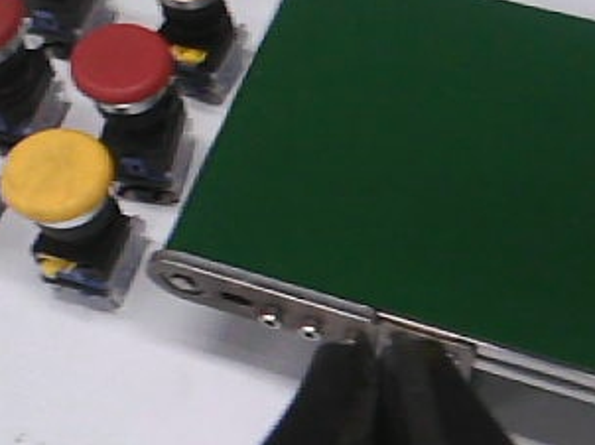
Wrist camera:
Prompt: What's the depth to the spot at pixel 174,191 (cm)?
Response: ~41.1 cm

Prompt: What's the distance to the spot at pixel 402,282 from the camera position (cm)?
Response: ~32.1 cm

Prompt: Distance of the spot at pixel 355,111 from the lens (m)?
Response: ~0.358 m

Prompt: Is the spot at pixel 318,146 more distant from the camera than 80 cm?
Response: No

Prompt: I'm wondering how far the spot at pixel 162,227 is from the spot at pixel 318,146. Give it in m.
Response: ~0.096 m

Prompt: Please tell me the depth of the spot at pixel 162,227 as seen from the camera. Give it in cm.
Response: ~41.6 cm

